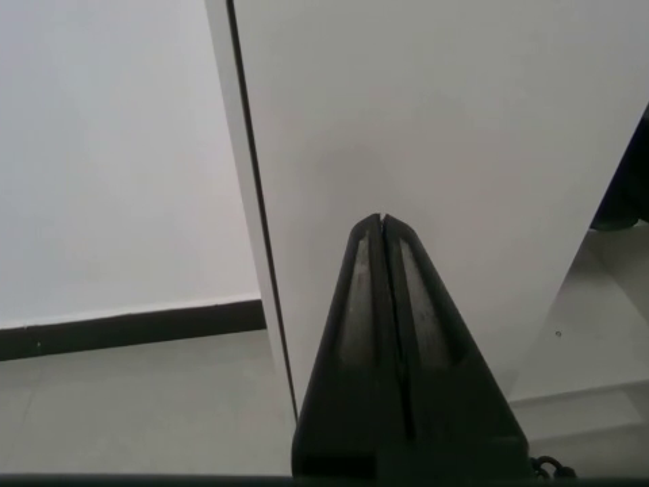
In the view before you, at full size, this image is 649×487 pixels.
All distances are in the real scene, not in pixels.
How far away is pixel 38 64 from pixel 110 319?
415 millimetres

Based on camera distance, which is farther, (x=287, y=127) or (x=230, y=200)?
(x=230, y=200)

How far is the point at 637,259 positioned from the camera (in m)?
0.621

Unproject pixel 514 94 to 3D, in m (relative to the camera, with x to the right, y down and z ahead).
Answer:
(0.112, -0.088, 0.253)

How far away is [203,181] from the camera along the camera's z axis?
60.8cm

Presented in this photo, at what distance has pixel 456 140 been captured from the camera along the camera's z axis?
26.8cm

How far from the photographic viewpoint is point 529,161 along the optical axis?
0.947ft

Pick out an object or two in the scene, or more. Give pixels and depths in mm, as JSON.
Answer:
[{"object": "pale grey floor", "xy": [76, 405], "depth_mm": 717}]

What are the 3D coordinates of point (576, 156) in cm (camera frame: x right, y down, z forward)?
(17.4, -6.0, 29.3)

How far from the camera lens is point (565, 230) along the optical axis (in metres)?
0.341

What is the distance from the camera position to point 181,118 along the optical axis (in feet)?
1.796

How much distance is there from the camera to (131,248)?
66.9 centimetres

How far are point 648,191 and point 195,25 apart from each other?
524mm

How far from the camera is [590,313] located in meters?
0.628

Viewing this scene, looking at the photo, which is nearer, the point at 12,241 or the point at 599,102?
the point at 599,102

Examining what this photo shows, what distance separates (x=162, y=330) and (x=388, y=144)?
0.641 m

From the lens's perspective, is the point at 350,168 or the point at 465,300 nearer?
the point at 350,168

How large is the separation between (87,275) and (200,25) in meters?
0.425
